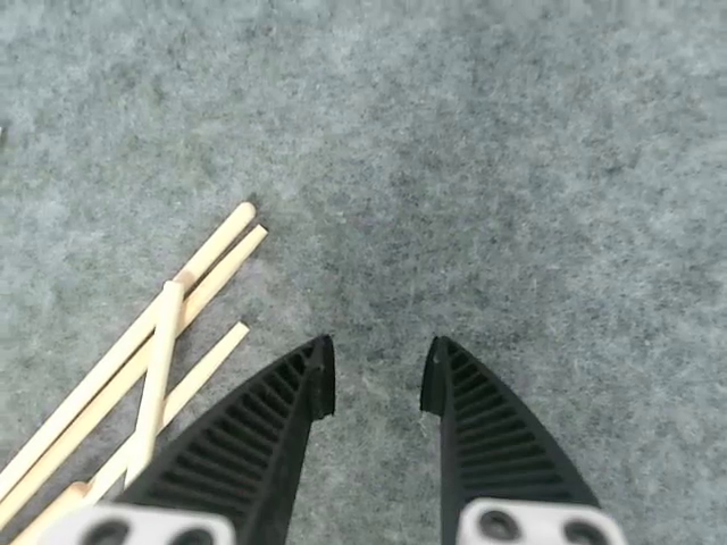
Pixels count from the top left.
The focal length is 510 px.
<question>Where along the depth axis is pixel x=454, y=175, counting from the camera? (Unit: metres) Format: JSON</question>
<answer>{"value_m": 0.152}</answer>
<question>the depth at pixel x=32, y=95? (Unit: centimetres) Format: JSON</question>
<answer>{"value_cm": 17.3}</answer>
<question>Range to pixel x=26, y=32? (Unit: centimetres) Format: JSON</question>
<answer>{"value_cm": 17.6}</answer>
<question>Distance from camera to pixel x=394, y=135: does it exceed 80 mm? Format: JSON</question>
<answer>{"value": true}</answer>
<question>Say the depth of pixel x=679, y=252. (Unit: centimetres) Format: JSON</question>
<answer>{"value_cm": 14.2}</answer>
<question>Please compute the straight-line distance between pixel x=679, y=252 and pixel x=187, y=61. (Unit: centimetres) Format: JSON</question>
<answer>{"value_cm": 15.7}</answer>
